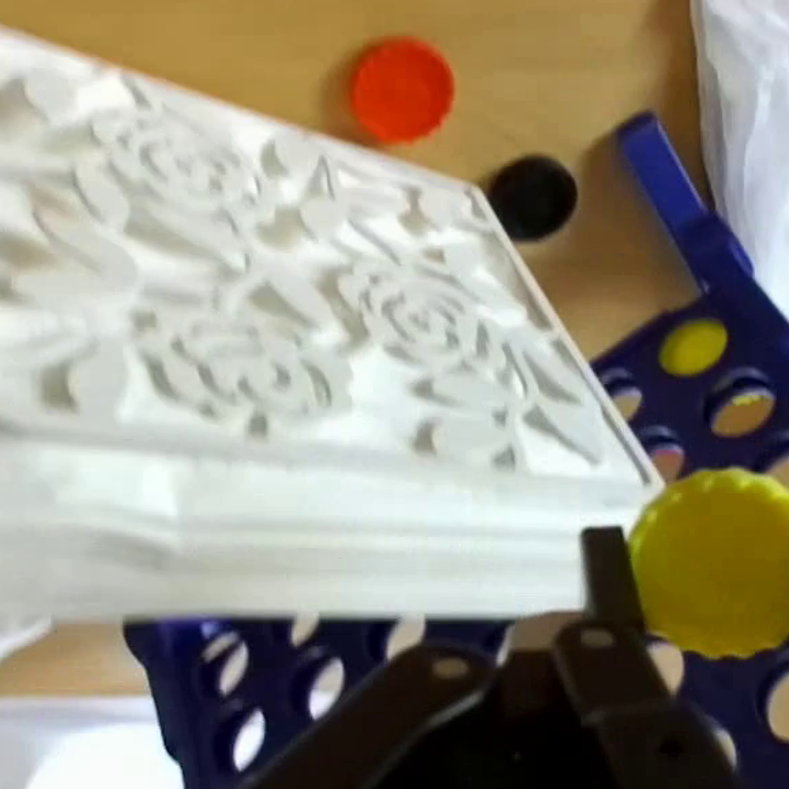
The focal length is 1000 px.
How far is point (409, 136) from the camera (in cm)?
31.7
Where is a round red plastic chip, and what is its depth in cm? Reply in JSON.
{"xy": [401, 90], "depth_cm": 30.7}
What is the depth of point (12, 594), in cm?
16.0
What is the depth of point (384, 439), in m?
0.21
